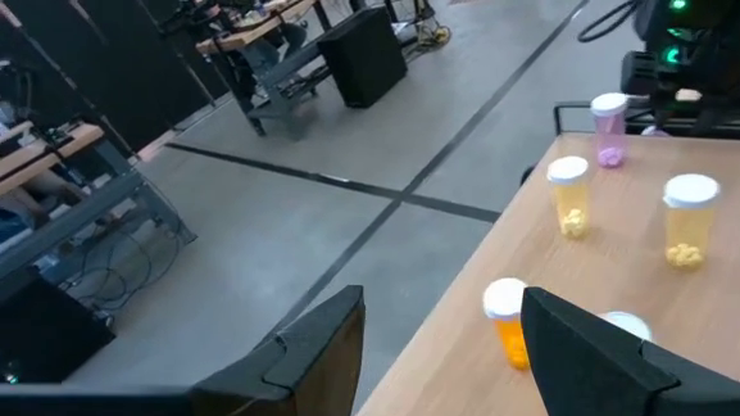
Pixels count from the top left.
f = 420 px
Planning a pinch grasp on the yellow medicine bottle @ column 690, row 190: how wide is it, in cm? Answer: 2.6cm
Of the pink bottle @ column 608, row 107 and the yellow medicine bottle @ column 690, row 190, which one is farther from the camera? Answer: the pink bottle
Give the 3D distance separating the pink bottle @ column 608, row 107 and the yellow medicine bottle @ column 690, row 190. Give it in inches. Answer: 4.8in
